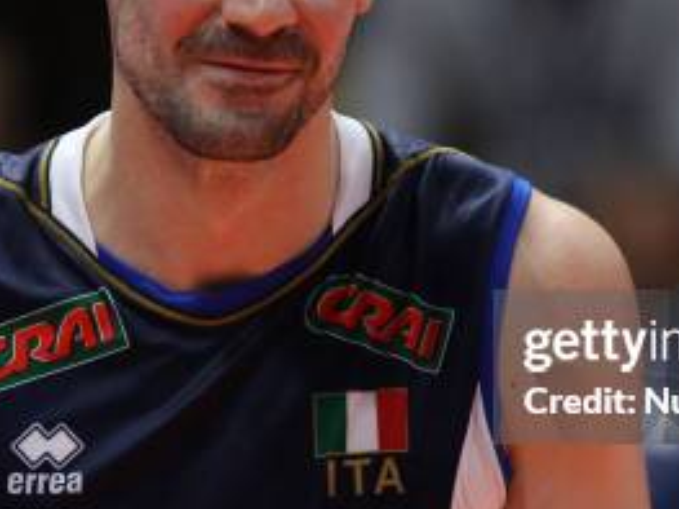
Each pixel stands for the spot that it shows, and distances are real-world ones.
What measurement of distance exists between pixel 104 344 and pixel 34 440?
179mm

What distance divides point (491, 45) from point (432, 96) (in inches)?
9.8

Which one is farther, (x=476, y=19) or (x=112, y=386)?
(x=476, y=19)

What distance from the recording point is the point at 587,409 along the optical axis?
6959 mm

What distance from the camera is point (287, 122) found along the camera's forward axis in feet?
22.1

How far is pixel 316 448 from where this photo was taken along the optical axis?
688cm

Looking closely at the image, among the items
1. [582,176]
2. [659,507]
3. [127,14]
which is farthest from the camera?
[582,176]

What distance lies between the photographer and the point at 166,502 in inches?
269

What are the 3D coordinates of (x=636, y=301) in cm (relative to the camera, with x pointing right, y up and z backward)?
(39, -6, -714)

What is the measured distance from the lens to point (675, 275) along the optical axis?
12.0 m

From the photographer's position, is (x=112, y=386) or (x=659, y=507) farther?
(x=659, y=507)

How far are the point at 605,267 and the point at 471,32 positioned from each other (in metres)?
8.47

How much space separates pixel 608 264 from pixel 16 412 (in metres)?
0.80

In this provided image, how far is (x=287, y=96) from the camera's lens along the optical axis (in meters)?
6.69

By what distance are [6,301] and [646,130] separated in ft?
27.8

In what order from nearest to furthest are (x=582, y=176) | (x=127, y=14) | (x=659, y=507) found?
1. (x=127, y=14)
2. (x=659, y=507)
3. (x=582, y=176)

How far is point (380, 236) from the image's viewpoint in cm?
711

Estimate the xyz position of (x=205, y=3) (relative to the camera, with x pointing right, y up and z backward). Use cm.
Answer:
(-16, 31, -660)

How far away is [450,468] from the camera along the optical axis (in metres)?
6.92

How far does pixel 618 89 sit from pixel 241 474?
8.63 meters

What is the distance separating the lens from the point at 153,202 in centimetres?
705

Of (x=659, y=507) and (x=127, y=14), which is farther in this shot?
(x=659, y=507)

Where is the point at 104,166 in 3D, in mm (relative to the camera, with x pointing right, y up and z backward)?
(-313, 117, -7168)
